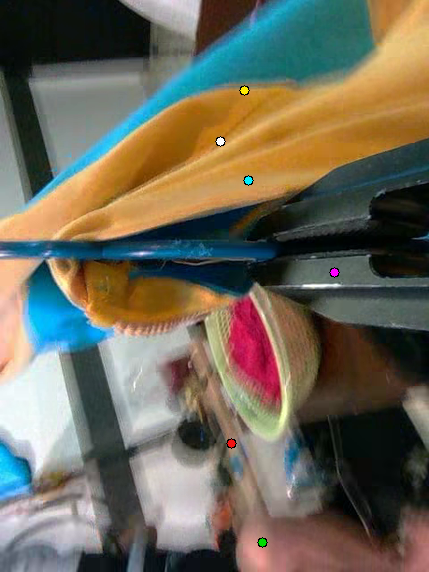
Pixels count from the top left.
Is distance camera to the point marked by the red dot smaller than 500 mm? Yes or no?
no
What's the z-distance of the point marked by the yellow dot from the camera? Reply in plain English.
The range from the camera to the point marked by the yellow dot is 122 mm.
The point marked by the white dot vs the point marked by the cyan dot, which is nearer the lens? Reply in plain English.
Of the point marked by the white dot and the point marked by the cyan dot, the camera is closer to the point marked by the cyan dot.
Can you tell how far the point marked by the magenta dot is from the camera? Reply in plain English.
The depth of the point marked by the magenta dot is 70 mm.
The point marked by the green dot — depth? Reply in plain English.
Looking through the camera, the point marked by the green dot is about 841 mm away.
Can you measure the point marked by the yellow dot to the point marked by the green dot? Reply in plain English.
The point marked by the yellow dot and the point marked by the green dot sit about 991 mm from each other.
